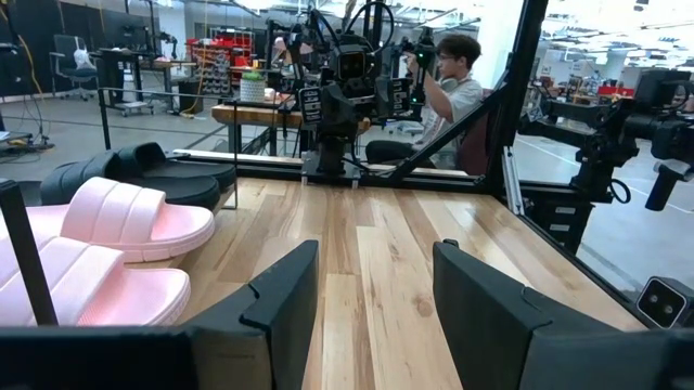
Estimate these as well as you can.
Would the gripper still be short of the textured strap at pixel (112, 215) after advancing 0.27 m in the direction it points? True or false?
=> false
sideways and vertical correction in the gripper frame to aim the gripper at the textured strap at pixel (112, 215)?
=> left by 9.3 in, down by 2.9 in
